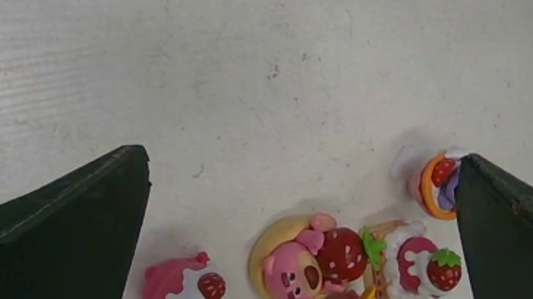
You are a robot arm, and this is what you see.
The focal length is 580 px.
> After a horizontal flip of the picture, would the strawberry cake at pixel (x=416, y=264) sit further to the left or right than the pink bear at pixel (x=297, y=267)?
Left
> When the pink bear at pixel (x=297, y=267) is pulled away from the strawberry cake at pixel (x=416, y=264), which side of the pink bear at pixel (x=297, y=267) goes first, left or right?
Left
